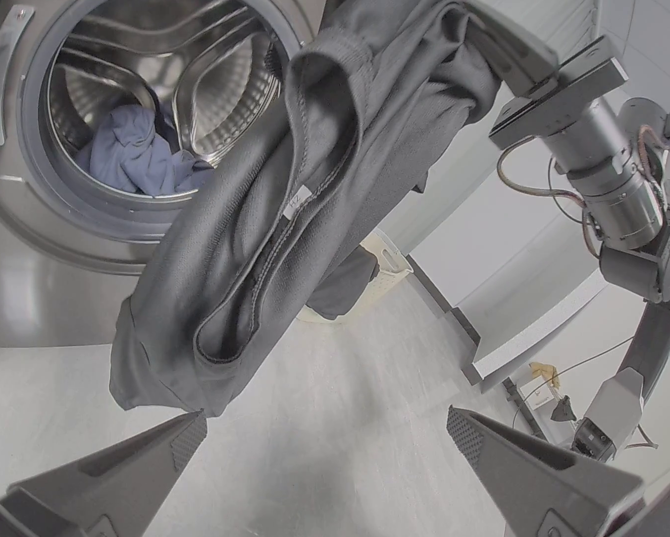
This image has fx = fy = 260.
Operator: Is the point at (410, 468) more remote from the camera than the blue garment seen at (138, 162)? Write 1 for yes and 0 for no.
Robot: 1
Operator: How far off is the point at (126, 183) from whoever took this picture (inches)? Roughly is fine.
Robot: 13 in
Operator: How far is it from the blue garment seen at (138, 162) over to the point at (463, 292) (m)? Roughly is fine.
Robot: 2.42 m
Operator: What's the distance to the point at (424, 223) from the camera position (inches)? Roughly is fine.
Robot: 87 in
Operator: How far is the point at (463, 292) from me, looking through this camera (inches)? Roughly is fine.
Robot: 87 in
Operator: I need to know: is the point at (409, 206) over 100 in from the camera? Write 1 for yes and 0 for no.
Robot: 0
